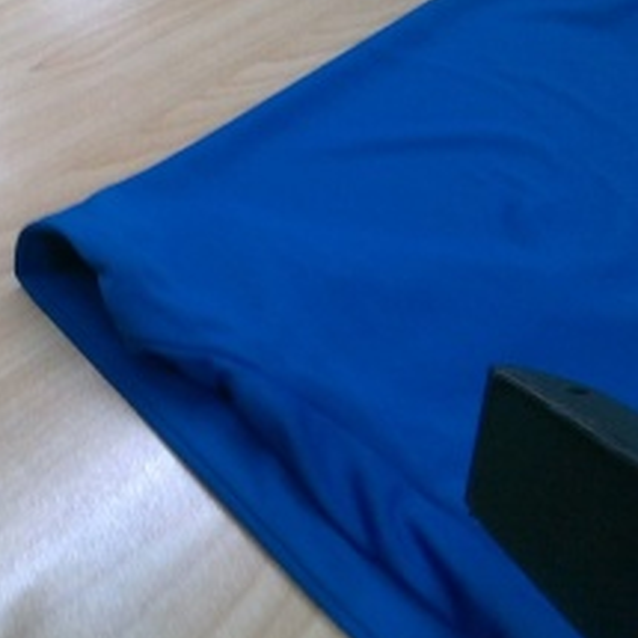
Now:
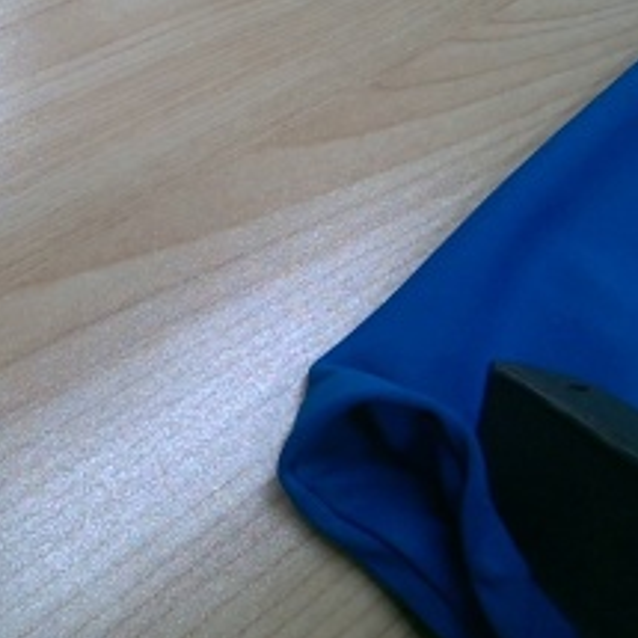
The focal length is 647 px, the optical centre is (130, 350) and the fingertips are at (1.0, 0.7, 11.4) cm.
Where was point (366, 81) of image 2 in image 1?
[135, 127]
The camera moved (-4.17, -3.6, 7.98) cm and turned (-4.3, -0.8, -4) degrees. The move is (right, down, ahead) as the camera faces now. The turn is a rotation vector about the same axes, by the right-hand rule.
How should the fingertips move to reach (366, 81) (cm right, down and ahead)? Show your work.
In image 1: (135, 127)
Lens distortion: small
With the camera's turn undone = (135, 127) rotated by (4.3, 0.8, 4) degrees = (162, 72)
Disparity in x = 162 − 366 = -204 px
Pixels from centre = 162 − 130 = 32 px
Depth = (focal length × move right − pixels from centre × move ahead) ÷ disparity = (647 × (-4.17) − 32 × 7.98) ÷ (-204) = (-2697.99 − 255.36) ÷ (-204) = -2953.35 ÷ (-204) = 14.5 cm
Right of the camera = (x − centre x) × depth ÷ focal length = (366 − 130) × 14.5 ÷ 647 = 5.3 cm
Down from the camera = (y − centre y) × depth ÷ focal length = (81 − 350) × 14.5 ÷ 647 = -6.0 cm
Offset = (right, down, depth) − fingertips = (5.3, -6.0, 14.5) − (1.0, 0.7, 11.4) = (4.3, -6.7, 3.1) cm
Between the fingers? no
